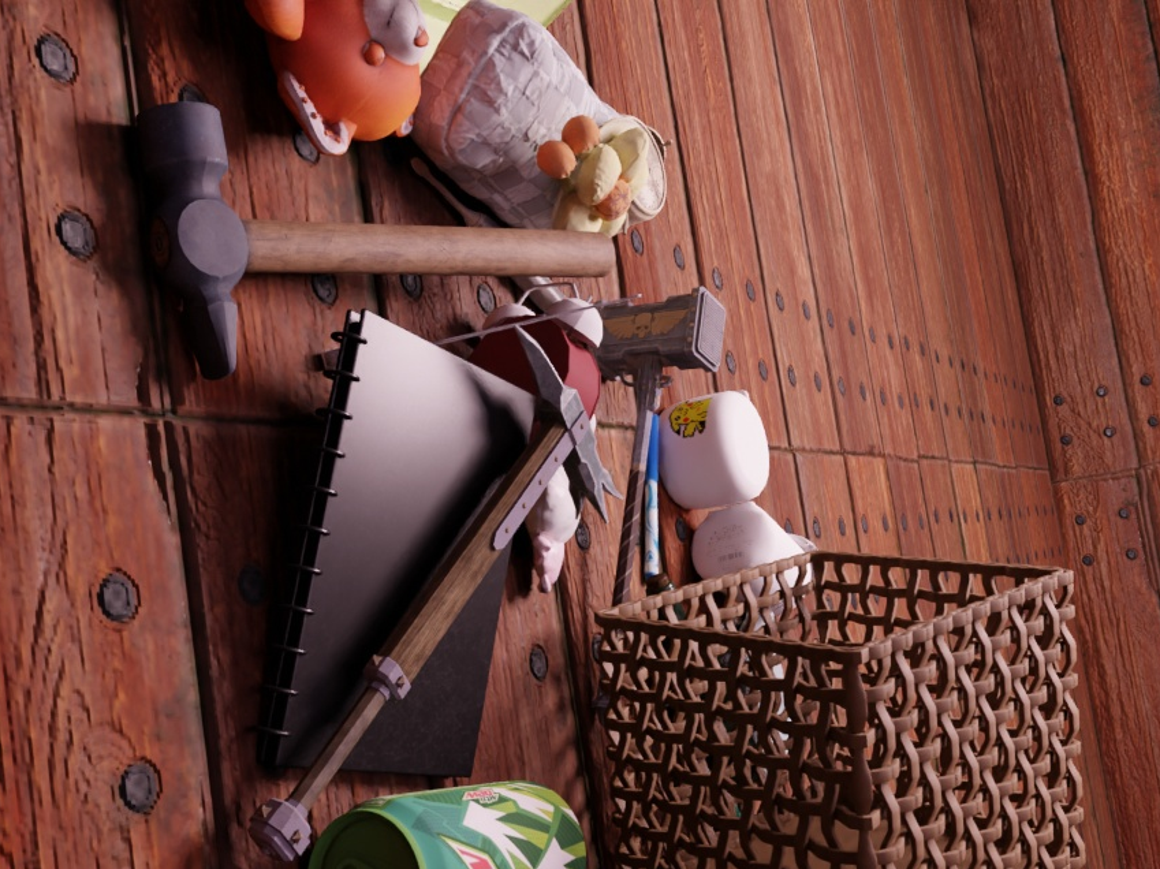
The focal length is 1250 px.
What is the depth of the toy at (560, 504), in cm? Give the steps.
Edges: (593, 418), (535, 584)
Physical size parallel to the image plane ≈ 11.8 cm
Size in the image = √((593 - 535)² + (584 - 418)²) = 176 px
Depth = focal length × physical size / size in the image = 1250 × 11.8 / 176 = 83.8 cm
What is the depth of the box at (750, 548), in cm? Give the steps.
Edges: (692, 546), (813, 547)
Physical size parallel to the image plane ≈ 10.7 cm
Size in the image = √((813 - 692)² + (547 - 546)²) = 121 px
Depth = focal length × physical size / size in the image = 1250 × 10.7 / 121 = 110.5 cm
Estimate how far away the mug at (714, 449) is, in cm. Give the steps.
Edges: (714, 392), (714, 508)
Physical size parallel to the image plane ≈ 9.8 cm
Size in the image = 508 - 392 = 116 px
Depth = focal length × physical size / size in the image = 1250 × 9.8 / 116 = 105.6 cm
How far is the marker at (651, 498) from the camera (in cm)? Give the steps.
Edges: (652, 416), (652, 578)
Physical size parallel to the image plane ≈ 12.9 cm
Size in the image = 578 - 416 = 162 px
Depth = focal length × physical size / size in the image = 1250 × 12.9 / 162 = 99.5 cm
